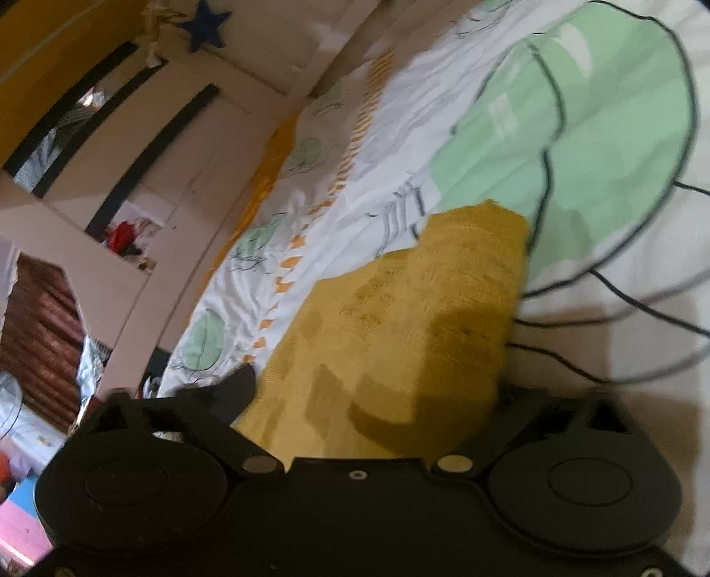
Operator: For this image, determine the depth of the surface at (x=469, y=182).
Robot: Roughly 0.224 metres
Operator: Distance of the surface at (x=153, y=171) from the lens?
Robot: Roughly 0.907 metres
Operator: Estimate the distance from the camera to the dark blue star.
Robot: Roughly 0.871 metres
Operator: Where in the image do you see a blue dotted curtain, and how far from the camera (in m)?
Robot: No blue dotted curtain in this image
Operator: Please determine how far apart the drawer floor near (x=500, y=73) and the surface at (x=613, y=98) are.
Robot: Can't see any drawer floor
